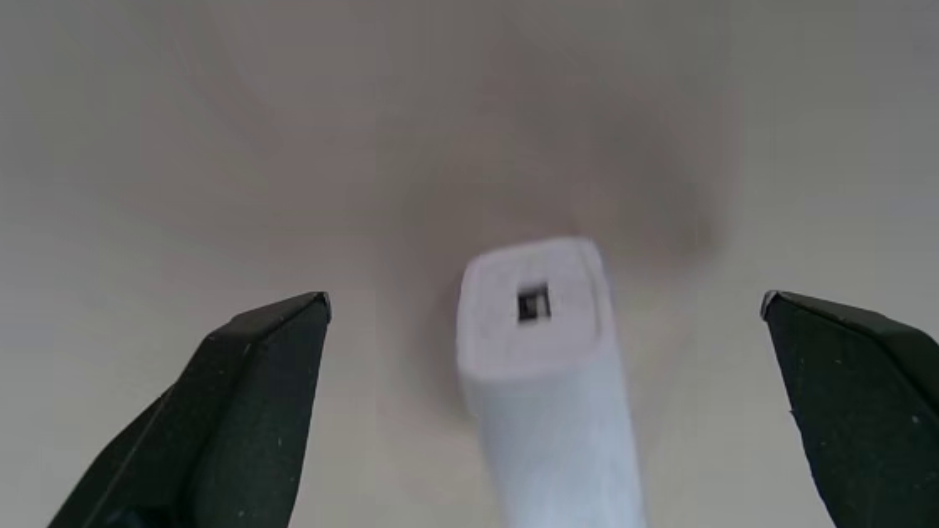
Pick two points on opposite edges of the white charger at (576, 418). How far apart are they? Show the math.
Physical span ≈ 2.3 cm
Edges: (479, 436), (630, 409)
Span in the image = √((630 - 479)² + (436 - 409)²) = 153 px
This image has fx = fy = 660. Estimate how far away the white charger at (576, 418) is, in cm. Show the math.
Depth = focal length · physical span / span in the image = 660 · 2.3 / 153 = 9.9 cm
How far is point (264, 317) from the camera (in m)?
0.09
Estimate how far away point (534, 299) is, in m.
0.10
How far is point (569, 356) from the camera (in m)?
0.09
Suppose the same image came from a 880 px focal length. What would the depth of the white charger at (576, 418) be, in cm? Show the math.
Depth = focal length · physical span / span in the image = 880 · 2.3 / 153 = 13.2 cm
